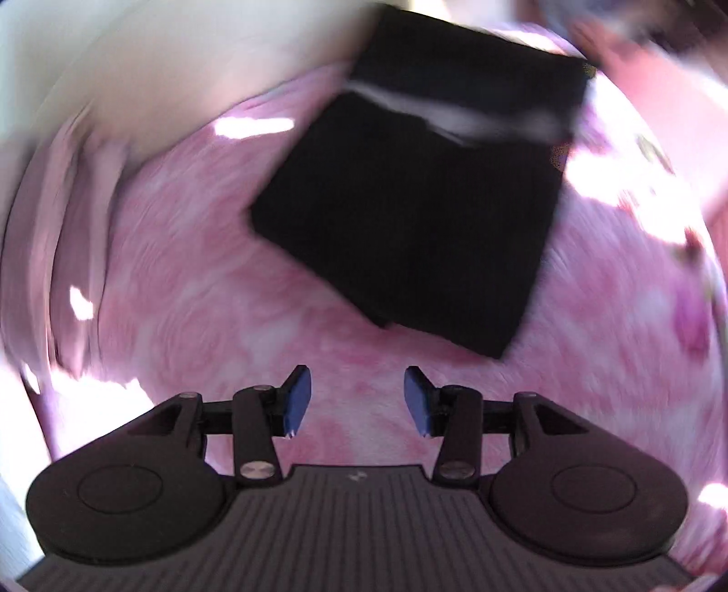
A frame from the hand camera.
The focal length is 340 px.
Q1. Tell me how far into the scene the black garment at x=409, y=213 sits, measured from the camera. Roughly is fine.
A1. 21 centimetres.

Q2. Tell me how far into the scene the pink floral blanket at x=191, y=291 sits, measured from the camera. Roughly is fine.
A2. 32 centimetres.

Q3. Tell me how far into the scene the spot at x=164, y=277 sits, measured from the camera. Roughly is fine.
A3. 35 centimetres.

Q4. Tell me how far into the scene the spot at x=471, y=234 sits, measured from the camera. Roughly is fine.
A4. 21 centimetres.

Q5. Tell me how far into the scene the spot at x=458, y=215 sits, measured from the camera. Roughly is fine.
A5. 21 centimetres.

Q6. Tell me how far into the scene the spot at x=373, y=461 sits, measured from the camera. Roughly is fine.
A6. 20 centimetres.

